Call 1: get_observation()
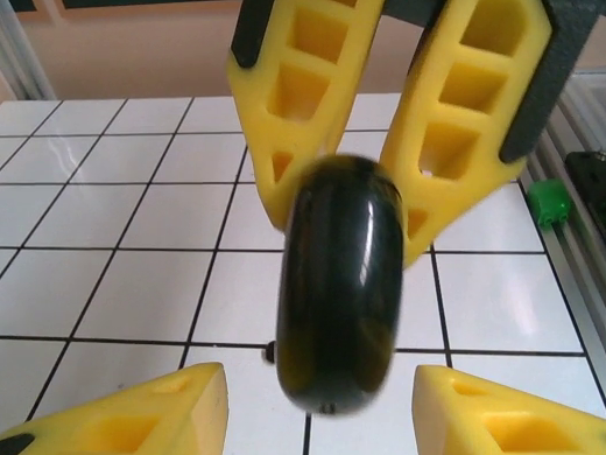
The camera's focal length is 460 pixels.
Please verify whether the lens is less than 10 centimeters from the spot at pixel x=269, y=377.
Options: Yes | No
No
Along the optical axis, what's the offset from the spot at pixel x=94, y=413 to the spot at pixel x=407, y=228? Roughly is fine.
3 centimeters.
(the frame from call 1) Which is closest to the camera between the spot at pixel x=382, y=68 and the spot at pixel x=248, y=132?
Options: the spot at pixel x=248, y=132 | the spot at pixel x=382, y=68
the spot at pixel x=248, y=132
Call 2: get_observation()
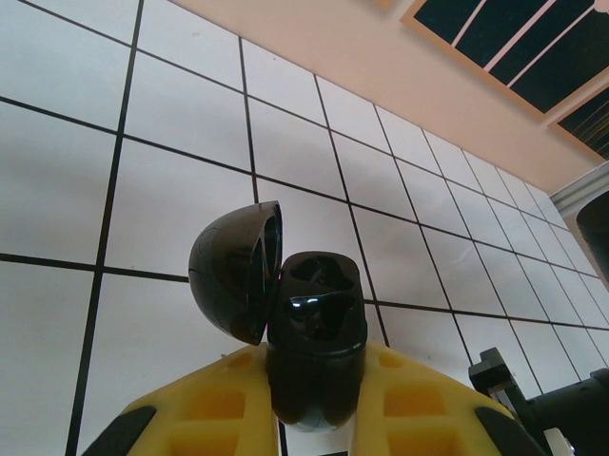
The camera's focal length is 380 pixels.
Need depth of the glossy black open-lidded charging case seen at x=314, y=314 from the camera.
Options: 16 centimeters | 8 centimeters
8 centimeters
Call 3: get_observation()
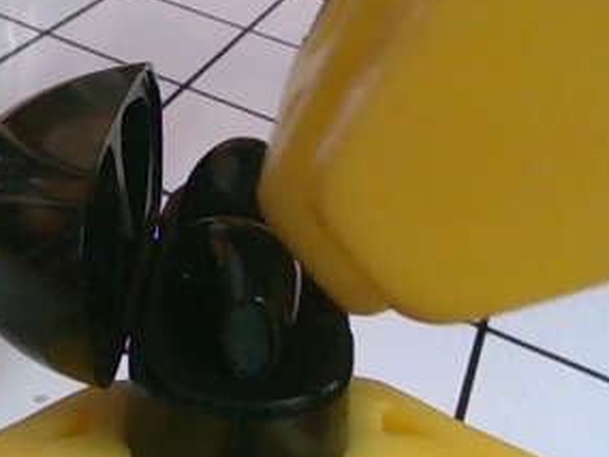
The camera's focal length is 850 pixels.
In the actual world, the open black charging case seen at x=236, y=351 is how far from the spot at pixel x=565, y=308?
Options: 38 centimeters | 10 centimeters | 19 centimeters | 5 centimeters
38 centimeters
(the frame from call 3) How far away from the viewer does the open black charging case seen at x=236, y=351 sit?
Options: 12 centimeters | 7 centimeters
7 centimeters
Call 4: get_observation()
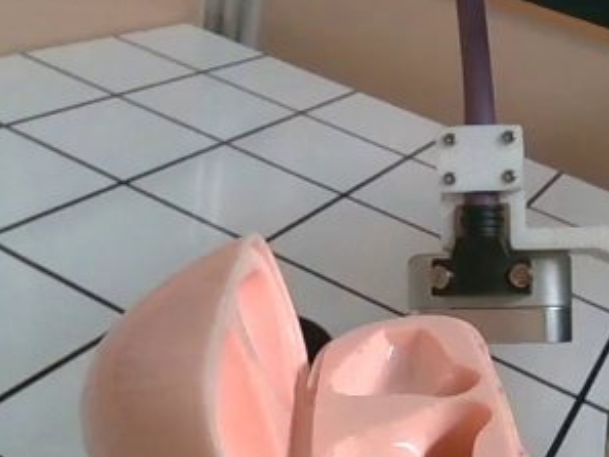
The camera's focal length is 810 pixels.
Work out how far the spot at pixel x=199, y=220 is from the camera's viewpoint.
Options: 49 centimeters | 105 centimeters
49 centimeters
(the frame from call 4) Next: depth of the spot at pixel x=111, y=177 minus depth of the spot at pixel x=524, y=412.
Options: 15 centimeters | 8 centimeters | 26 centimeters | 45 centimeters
15 centimeters
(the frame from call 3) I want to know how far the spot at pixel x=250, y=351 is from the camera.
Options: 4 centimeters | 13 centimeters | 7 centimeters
7 centimeters
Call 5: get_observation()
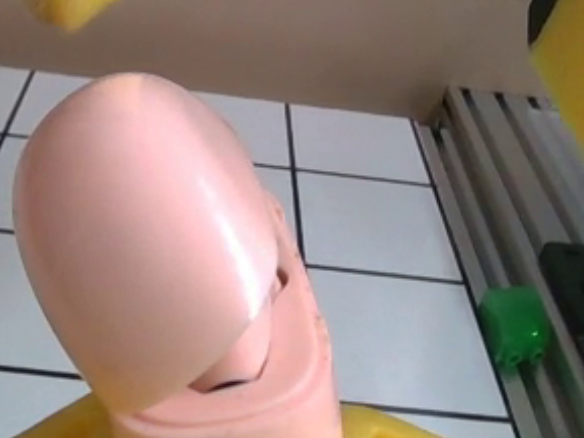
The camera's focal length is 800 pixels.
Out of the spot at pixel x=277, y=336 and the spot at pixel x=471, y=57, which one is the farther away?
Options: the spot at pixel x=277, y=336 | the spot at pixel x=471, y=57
the spot at pixel x=471, y=57
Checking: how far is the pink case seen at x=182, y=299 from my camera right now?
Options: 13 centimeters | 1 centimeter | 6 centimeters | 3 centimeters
6 centimeters
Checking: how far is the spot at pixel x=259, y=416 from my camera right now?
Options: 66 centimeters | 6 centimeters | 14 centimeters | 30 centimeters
6 centimeters
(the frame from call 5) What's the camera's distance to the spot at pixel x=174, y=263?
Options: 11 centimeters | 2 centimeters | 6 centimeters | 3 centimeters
6 centimeters
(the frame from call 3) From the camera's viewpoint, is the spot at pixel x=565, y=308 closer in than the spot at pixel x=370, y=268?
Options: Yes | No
No
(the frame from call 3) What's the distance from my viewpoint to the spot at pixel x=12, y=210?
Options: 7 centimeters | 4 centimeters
7 centimeters
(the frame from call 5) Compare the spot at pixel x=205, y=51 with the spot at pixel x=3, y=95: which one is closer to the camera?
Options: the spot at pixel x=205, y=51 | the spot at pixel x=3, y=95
the spot at pixel x=3, y=95
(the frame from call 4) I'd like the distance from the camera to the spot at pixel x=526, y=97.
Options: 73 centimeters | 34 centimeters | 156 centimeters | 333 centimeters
73 centimeters
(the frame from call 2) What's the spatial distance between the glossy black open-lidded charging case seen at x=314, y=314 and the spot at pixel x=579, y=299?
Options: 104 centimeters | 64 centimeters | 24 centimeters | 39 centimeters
64 centimeters
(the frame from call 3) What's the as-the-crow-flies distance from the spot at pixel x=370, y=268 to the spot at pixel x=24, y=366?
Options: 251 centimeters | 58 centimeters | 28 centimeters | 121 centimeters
28 centimeters
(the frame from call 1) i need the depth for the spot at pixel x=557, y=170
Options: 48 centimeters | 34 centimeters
48 centimeters
